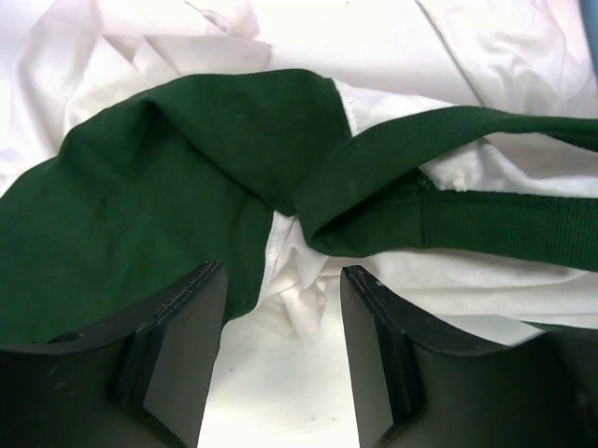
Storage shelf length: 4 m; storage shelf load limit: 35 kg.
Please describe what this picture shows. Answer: The picture shows crumpled dark green and white fabric lying in front of the two black fingers of a gripper.
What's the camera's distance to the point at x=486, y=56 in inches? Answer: approx. 13.2 inches
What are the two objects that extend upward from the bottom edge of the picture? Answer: They are the black fingers of a gripper.
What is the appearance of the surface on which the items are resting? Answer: The items are resting on a plain white surface.
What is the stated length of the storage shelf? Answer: The stated length of the storage shelf is 4 m.
